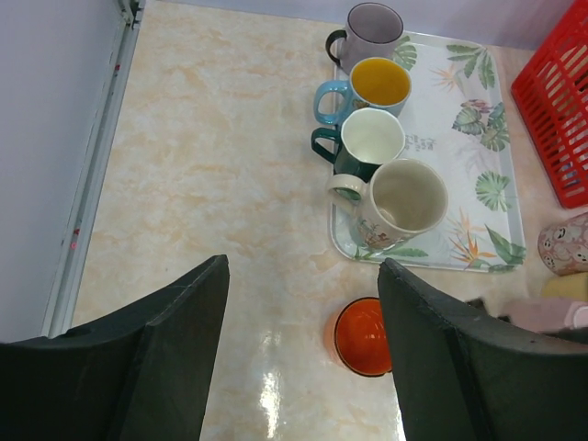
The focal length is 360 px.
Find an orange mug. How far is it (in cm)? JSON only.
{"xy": [356, 340], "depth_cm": 47.1}
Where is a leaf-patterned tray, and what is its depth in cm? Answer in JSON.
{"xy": [452, 117], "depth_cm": 62.6}
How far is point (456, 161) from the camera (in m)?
0.597
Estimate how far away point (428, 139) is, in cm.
60.4
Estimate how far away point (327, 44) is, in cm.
56.9
